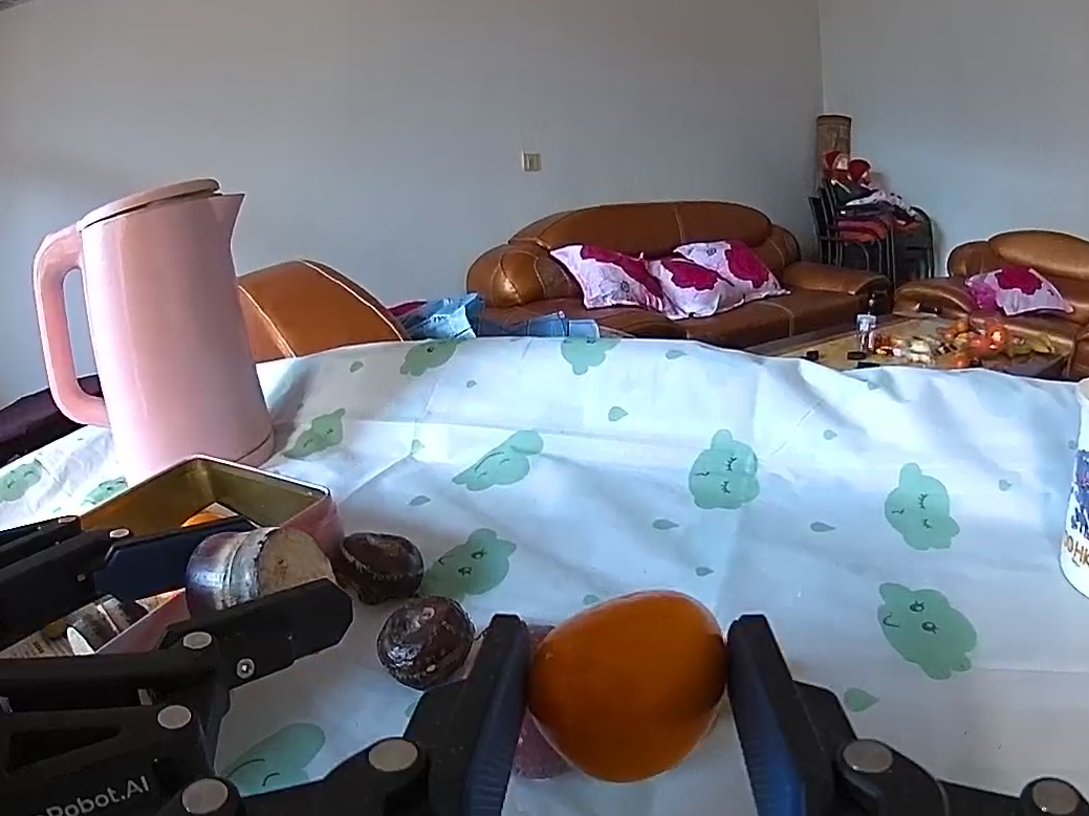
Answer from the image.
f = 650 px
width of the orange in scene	3.7 centimeters
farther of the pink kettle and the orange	the pink kettle
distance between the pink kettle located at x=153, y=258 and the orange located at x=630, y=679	44.6 centimeters
